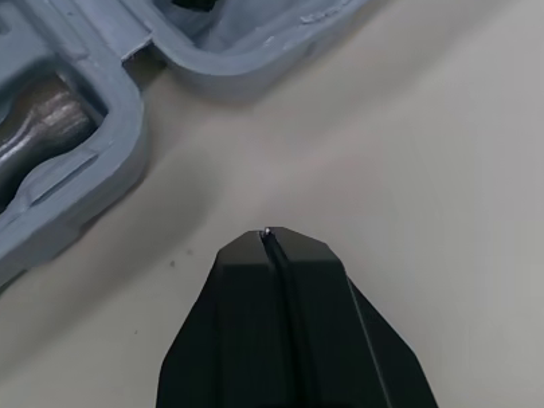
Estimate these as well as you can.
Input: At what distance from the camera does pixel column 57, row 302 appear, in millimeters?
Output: 116 mm
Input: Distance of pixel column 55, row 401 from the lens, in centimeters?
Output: 11.1 cm
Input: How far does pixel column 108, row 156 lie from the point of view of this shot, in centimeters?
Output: 10.5 cm
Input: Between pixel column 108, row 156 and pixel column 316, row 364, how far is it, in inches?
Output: 2.5 in
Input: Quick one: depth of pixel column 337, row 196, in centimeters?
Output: 12.6 cm
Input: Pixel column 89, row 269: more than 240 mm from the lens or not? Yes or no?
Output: no
